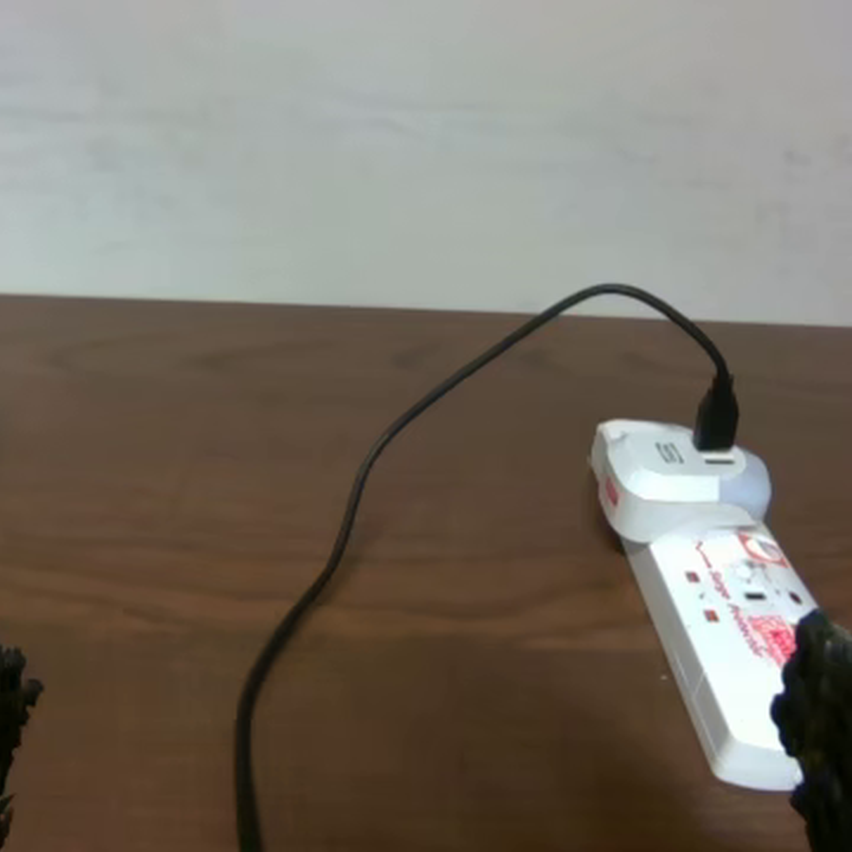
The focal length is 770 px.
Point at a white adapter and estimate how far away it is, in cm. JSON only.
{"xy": [685, 498], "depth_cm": 32.9}
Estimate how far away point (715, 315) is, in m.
0.62
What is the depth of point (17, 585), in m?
0.34
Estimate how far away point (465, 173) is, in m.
0.57
